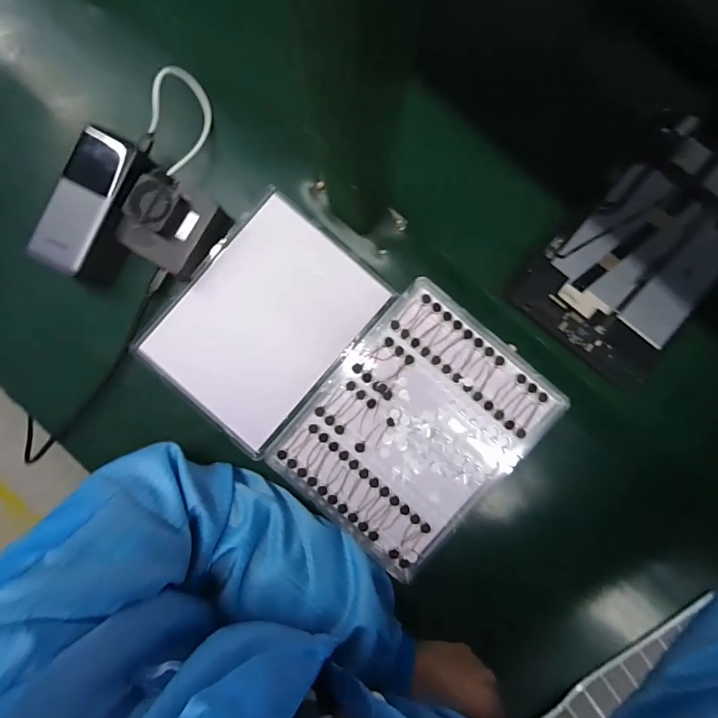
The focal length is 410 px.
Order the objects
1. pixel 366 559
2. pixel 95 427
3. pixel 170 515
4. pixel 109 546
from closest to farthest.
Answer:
1. pixel 109 546
2. pixel 170 515
3. pixel 366 559
4. pixel 95 427

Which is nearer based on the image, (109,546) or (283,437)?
(109,546)

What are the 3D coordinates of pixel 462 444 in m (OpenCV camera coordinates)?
(0.090, 0.075, 0.353)

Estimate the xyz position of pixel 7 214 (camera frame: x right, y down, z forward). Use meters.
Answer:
(-0.391, -0.161, 0.451)

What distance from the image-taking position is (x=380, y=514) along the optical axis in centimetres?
35.7

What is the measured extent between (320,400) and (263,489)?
0.314 feet

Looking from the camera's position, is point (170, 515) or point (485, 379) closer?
point (170, 515)

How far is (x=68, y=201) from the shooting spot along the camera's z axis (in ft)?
1.16

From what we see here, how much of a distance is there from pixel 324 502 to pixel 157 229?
0.28m

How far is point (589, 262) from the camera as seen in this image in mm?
383

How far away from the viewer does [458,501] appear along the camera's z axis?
353mm

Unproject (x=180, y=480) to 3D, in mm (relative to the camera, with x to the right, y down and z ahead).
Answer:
(-138, 94, 313)

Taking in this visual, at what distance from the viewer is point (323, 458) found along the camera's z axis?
358 millimetres

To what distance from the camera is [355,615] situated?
1.084 ft

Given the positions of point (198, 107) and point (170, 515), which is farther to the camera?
point (198, 107)

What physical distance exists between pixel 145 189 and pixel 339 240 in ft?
0.57

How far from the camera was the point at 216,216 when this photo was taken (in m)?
0.37

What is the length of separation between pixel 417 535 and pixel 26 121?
0.60 meters

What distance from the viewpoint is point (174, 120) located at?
15.15 inches

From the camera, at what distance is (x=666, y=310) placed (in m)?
0.38

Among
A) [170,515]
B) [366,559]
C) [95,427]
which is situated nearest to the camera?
[170,515]

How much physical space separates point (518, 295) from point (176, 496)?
1.126 ft

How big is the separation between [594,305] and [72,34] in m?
0.59
